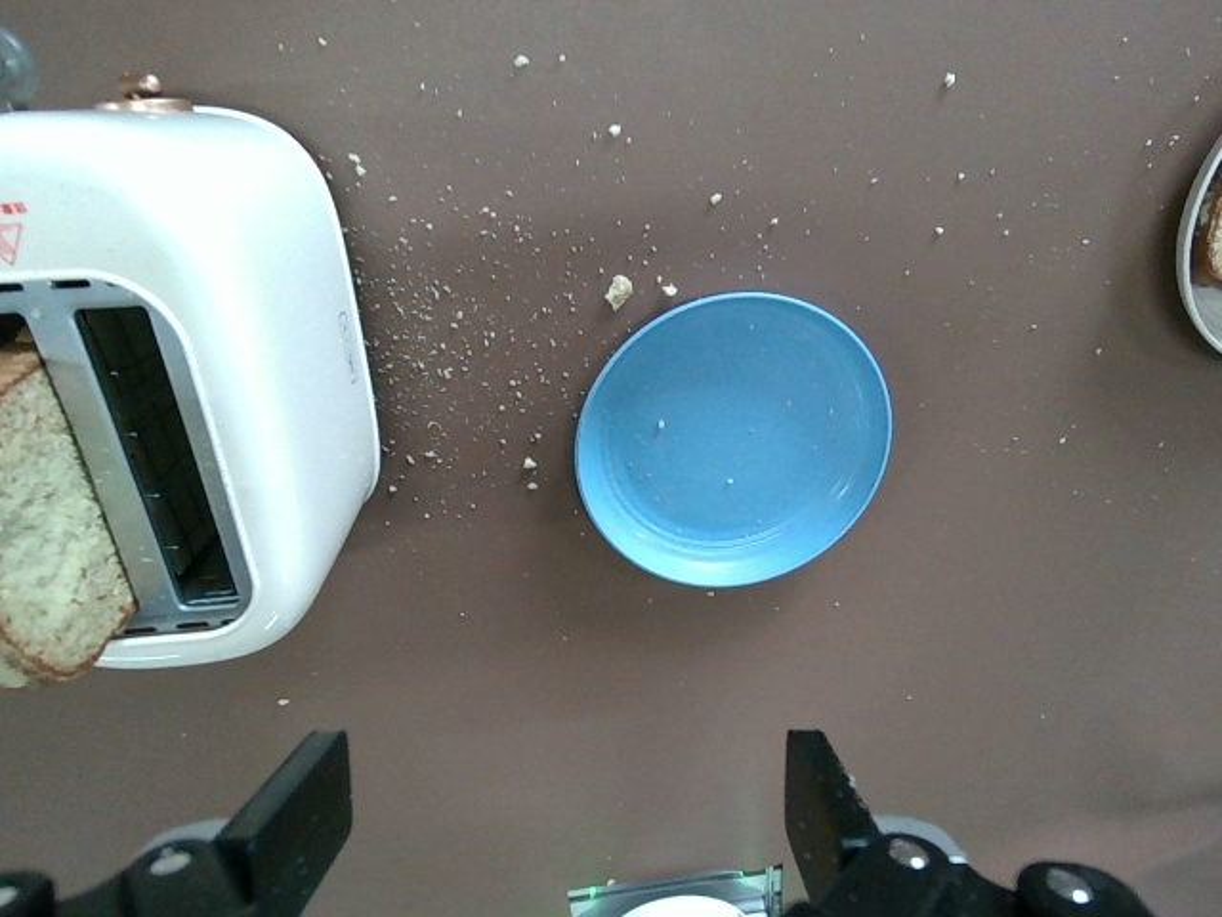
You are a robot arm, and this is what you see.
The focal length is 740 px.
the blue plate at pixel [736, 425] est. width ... 19.5 cm
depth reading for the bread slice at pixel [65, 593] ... 26.8 cm
